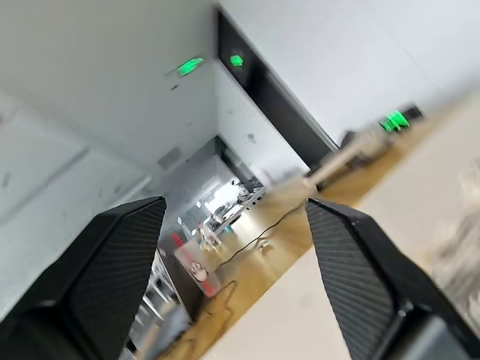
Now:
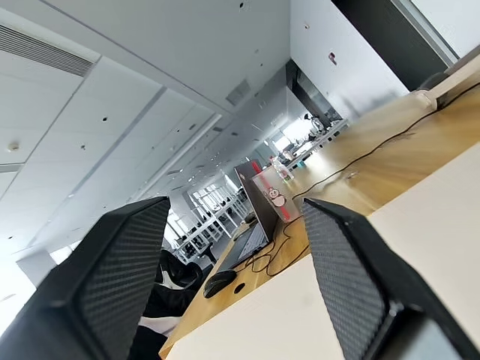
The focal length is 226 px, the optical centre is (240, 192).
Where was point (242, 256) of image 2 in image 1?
[163, 344]
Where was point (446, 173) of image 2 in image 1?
hidden
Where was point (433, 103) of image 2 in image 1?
[314, 188]
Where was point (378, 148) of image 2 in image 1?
[283, 220]
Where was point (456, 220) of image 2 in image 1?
[322, 294]
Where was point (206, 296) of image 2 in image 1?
out of view
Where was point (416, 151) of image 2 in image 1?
[305, 227]
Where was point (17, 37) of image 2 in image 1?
out of view
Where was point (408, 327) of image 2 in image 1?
on the gripper
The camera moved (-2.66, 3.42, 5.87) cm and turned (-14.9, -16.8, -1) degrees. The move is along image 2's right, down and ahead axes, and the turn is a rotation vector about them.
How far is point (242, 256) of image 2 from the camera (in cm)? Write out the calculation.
Match in image 1: (163, 344)
Lens distortion: small
With the camera's turn undone = (163, 344) rotated by (14.9, 16.8, 1) degrees = (235, 264)
Shift in y = 264 − 256 = 8 px, too small to triangulate
Depth ≈ 70.5 cm
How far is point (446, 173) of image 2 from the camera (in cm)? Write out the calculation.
Match in image 1: hidden, so can't triangulate
Depth ≈ 32.4 cm
